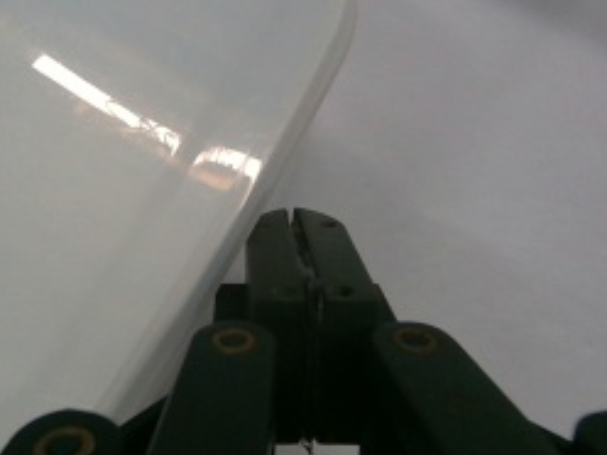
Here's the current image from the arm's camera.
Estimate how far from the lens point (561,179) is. 157 millimeters.
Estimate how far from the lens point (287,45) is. 162 millimeters.
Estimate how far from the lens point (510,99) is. 161 millimeters.
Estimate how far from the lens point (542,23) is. 167 millimeters.
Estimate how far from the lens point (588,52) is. 166 millimeters.
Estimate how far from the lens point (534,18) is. 168 millimeters.
